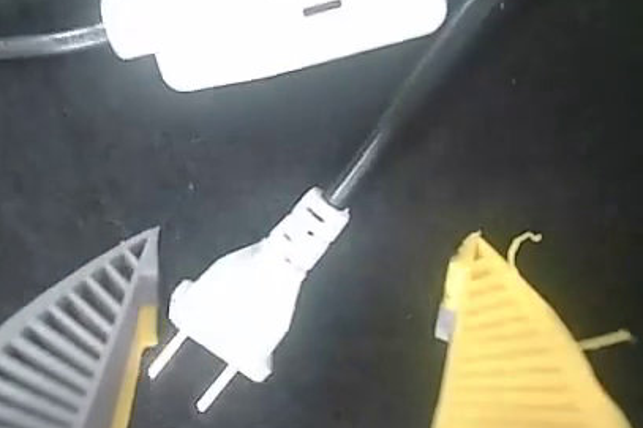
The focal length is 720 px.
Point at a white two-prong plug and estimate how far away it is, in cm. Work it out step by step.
Location: (236, 311)
Edges: (205, 273), (291, 316)
Span in the image = sqrt((291 - 205)^2 + (316 - 273)^2) = 96 px
True span: about 1.9 cm
Depth = focal length * true span / span in the image = 720 * 1.9 / 96 = 14.2 cm
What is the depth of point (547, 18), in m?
0.125
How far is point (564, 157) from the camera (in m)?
0.131
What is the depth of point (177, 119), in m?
0.133
